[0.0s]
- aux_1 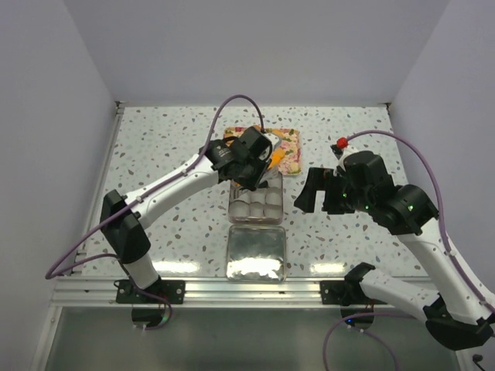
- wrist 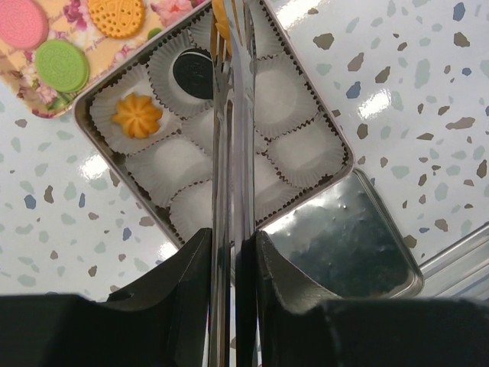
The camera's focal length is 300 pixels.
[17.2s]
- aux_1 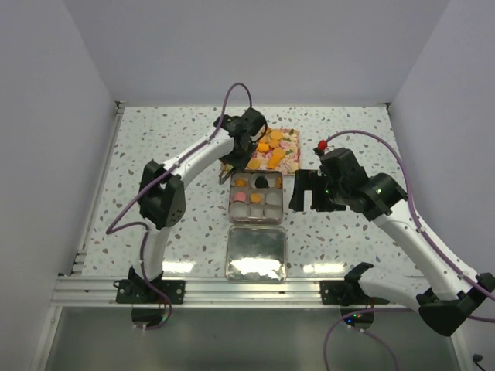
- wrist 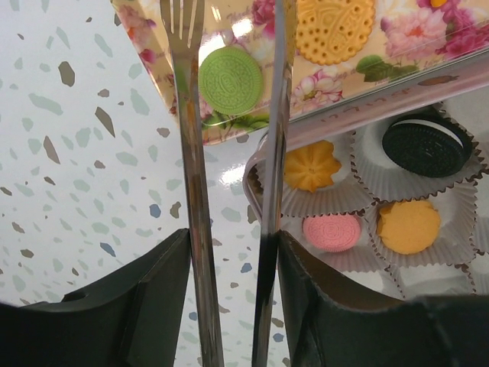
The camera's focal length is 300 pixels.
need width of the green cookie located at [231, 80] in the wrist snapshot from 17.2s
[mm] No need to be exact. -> 46 millimetres
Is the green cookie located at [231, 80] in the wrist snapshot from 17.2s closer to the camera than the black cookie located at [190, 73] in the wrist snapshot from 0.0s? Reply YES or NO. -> YES
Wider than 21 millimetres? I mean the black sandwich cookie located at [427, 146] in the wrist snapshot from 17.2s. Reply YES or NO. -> YES
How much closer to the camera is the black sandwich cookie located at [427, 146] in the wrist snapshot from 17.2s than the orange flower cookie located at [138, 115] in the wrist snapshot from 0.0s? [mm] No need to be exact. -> 107 millimetres
